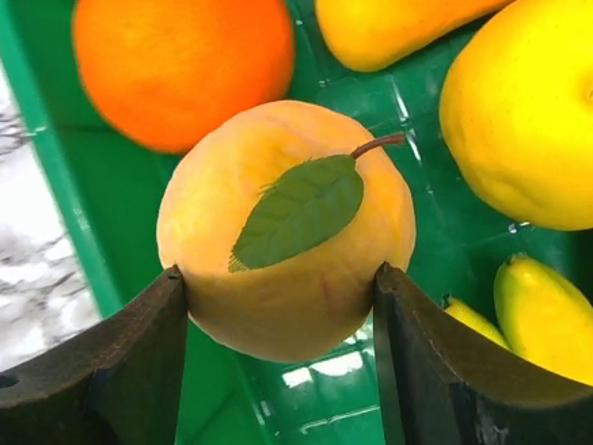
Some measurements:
Find the depth of the spot at <60, 329>. Round it.
=> 11 in
How much further from the lens than the spot at <409, 246> is the spot at <341, 428>? Round it.
=> 4 in
In terms of distance to the camera, which is greater: the spot at <448, 284> or the spot at <373, 170>?
=> the spot at <448, 284>
Determine whether the spot at <152, 293> or the spot at <495, 232> is closer to the camera.
=> the spot at <152, 293>
Please compute the straight-line distance between the spot at <409, 246> and the spot at <341, 428>. Round it.
=> 5 in
Could you work out the distance between the spot at <495, 232> and the spot at <448, 284>? Round it.
=> 1 in
